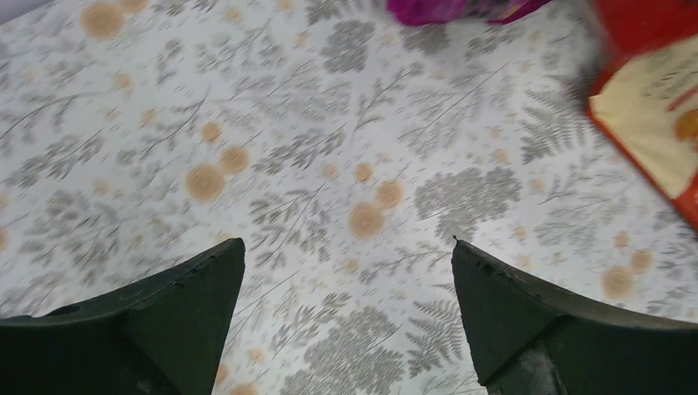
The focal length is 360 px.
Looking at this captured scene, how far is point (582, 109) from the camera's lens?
430 mm

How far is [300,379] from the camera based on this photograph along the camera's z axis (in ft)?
1.298

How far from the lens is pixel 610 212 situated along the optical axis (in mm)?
434

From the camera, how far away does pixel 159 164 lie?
37.9cm

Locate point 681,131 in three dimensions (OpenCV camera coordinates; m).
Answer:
(0.401, -0.085, 0.425)

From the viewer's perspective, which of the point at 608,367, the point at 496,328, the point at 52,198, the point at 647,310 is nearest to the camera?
the point at 608,367

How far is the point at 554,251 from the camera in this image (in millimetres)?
427

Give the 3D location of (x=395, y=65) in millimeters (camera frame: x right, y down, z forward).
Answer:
(51, -156, 405)

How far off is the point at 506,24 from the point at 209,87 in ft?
1.157

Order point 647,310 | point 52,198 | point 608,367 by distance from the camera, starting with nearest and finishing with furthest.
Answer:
point 608,367, point 52,198, point 647,310

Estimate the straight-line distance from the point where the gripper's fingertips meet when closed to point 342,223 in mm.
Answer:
251

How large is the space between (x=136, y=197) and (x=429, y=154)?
1.072ft

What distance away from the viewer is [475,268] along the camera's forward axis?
0.119 meters

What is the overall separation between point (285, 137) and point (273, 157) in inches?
1.03

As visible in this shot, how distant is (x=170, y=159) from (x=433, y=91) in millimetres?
303

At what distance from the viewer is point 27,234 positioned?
36.6 centimetres

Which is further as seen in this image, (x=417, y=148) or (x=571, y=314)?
(x=417, y=148)

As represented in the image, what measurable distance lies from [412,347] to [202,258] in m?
0.351

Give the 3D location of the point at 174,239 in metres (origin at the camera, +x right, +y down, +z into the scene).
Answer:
(-0.191, 0.042, 0.381)

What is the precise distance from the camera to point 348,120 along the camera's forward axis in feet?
1.313

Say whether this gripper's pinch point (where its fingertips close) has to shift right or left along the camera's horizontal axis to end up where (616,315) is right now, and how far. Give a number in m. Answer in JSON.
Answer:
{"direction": "right", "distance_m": 0.056}

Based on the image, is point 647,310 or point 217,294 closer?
point 217,294

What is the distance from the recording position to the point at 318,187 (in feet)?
1.302

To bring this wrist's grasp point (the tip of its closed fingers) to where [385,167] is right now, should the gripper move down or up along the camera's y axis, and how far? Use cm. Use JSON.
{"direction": "up", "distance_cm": 5.7}

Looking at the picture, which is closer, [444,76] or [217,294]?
[217,294]

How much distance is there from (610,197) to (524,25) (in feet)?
0.771

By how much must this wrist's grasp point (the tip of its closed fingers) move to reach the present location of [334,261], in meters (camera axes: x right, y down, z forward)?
(-0.016, 0.049, 0.250)
